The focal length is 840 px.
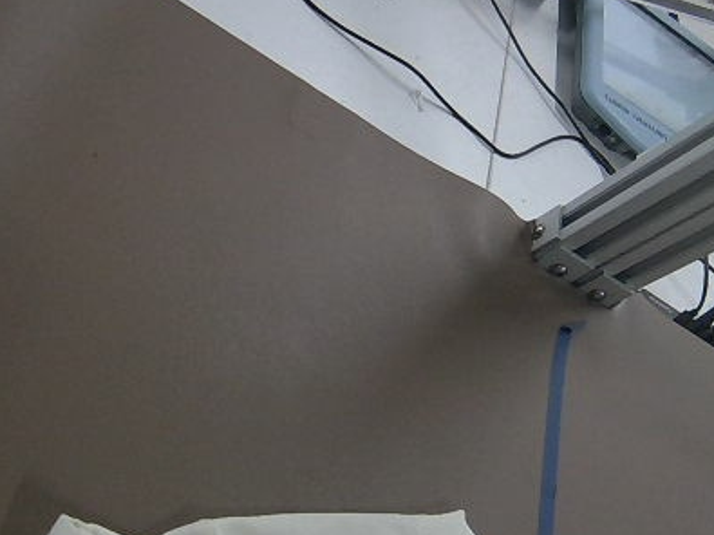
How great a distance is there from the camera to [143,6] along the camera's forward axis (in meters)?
0.425

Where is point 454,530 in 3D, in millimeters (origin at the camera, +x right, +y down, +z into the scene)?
(46, 123, 392)

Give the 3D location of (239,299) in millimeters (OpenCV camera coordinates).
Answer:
(-54, 14, 381)

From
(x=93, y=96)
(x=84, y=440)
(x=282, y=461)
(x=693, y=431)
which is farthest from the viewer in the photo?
(x=693, y=431)

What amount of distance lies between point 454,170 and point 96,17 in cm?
35.0

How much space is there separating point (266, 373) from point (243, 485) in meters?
0.053

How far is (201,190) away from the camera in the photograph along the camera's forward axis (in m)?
0.396

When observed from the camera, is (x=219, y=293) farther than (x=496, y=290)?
No

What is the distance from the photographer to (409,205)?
0.472 metres

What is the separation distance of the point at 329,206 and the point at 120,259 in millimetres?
123

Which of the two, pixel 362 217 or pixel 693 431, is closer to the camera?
pixel 362 217

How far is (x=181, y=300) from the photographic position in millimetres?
363

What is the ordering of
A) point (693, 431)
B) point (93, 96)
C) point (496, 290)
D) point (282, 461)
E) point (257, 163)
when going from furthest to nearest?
point (693, 431)
point (496, 290)
point (257, 163)
point (93, 96)
point (282, 461)

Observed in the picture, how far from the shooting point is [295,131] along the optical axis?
0.447 m

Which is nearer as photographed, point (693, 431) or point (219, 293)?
point (219, 293)

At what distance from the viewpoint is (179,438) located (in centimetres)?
33.5

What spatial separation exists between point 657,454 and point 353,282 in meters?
0.218

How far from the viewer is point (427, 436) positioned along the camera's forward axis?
40.8 cm

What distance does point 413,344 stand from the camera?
430 millimetres

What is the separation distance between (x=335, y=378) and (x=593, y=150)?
510 millimetres

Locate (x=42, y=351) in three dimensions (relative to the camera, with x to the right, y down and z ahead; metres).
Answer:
(-0.122, 0.032, 0.318)

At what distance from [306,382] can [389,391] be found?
4.7 centimetres

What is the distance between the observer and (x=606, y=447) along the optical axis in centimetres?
47.8
